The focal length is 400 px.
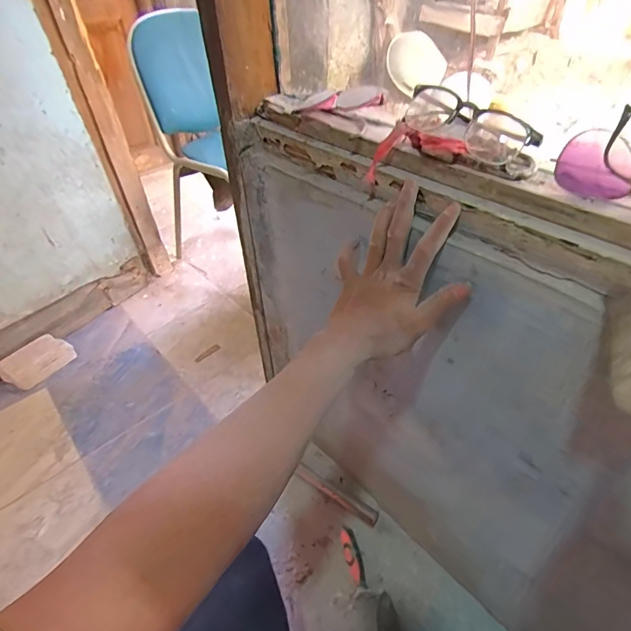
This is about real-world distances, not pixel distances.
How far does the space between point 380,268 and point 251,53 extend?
0.327m

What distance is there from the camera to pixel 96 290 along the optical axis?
1.333m

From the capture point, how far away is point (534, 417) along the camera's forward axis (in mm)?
424

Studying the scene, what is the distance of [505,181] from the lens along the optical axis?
1.154ft

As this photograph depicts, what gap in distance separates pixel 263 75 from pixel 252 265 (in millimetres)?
296

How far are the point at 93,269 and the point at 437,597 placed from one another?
1.275 metres

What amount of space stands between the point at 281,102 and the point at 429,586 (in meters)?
0.857

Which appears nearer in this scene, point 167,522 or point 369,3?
point 167,522

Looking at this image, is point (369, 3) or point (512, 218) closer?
point (512, 218)

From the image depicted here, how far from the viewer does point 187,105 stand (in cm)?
127.7

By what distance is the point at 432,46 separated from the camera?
219.4 cm

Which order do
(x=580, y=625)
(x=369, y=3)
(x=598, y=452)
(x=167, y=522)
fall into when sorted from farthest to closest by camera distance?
(x=369, y=3) → (x=580, y=625) → (x=598, y=452) → (x=167, y=522)

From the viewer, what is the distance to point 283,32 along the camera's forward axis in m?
0.516

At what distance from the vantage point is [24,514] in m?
0.908

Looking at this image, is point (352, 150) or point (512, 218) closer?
point (512, 218)

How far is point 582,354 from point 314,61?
45.6 cm

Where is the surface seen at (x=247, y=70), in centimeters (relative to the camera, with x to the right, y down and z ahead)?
(-8.7, -31.2, 51.4)

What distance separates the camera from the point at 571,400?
0.377 meters

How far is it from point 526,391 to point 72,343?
1300 millimetres

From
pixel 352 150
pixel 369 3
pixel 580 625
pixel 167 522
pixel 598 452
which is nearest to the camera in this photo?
pixel 167 522

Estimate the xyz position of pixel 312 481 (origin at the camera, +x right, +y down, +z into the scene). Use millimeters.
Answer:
(-7, 367, 894)

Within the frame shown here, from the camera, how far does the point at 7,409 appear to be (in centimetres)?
111.7

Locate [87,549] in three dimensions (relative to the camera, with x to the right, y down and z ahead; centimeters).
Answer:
(-14.3, 14.7, 25.4)
